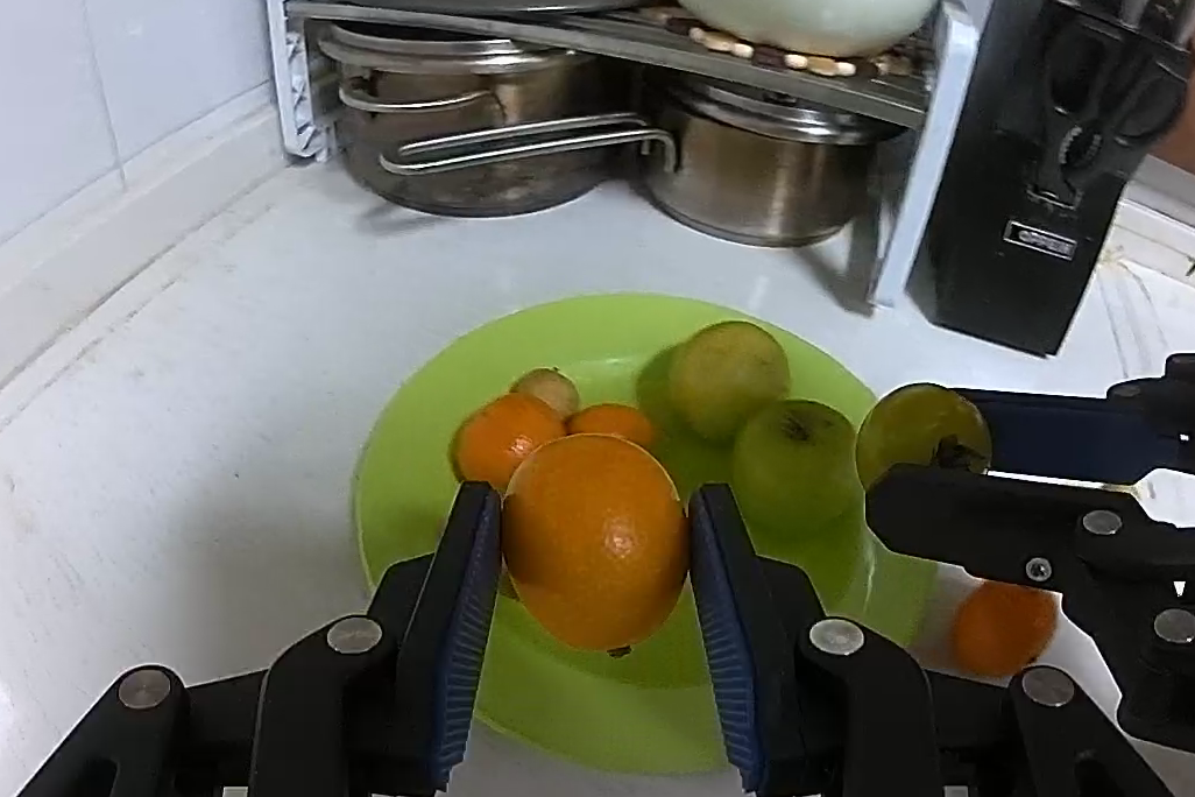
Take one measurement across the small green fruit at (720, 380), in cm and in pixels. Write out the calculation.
Real size ≈ 4.9 cm
Endpoints: (678, 414), (774, 338)
Size in pixels = √((774 − 678)² + (414 − 338)²) = 122 px
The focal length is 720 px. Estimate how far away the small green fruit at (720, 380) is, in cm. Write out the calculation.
Depth = focal length × real size ÷ size in pixels = 720 × 4.9 ÷ 122 = 28.9 cm
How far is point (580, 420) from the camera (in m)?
0.27
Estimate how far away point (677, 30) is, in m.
0.34
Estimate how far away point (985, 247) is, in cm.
34.1
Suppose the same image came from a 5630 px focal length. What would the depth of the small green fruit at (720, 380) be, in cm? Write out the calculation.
Depth = focal length × real size ÷ size in pixels = 5630 × 4.9 ÷ 122 = 226.1 cm
